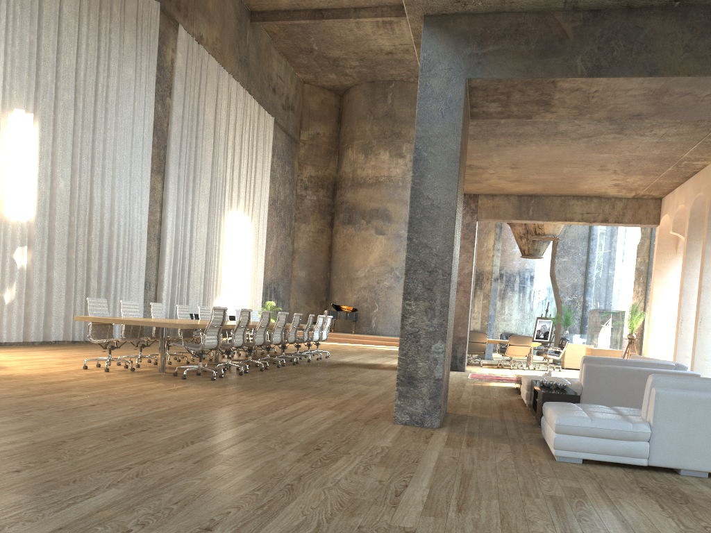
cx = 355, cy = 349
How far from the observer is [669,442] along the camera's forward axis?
14.7ft

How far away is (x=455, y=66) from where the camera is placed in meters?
5.65

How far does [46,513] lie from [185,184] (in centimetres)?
1618

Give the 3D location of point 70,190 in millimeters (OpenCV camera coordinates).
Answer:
(-6051, -3366, 12954)

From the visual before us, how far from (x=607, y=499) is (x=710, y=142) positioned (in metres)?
7.27

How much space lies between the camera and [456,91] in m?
5.65

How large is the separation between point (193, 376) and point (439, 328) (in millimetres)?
4352

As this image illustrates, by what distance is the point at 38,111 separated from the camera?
1181 cm

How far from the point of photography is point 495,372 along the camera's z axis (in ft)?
45.6

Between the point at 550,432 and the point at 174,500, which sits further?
the point at 550,432

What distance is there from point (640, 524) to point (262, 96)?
23.2 m

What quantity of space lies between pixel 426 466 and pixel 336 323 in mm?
24247

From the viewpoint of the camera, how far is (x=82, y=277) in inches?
530

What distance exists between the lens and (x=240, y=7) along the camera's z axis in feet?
67.9

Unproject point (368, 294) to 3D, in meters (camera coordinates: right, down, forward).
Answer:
(0.58, -2.44, 27.32)

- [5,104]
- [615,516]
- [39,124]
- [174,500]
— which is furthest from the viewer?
[39,124]

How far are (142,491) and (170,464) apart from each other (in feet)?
1.92

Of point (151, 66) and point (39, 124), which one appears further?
point (151, 66)

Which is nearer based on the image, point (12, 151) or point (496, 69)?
point (496, 69)

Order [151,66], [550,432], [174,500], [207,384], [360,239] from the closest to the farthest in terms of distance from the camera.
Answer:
[174,500], [550,432], [207,384], [151,66], [360,239]

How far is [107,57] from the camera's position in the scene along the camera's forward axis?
542 inches

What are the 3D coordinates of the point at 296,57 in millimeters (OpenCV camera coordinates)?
(-2418, -12000, 25148)

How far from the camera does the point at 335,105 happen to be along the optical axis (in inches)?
1133
